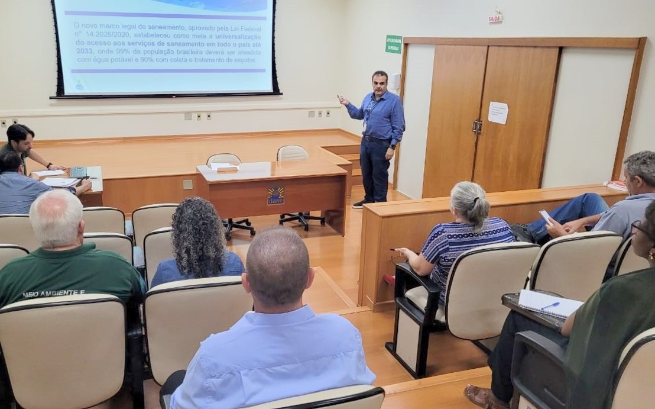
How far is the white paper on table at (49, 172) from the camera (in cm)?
427.9
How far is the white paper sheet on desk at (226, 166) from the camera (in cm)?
486.3
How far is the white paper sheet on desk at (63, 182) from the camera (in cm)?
392.7
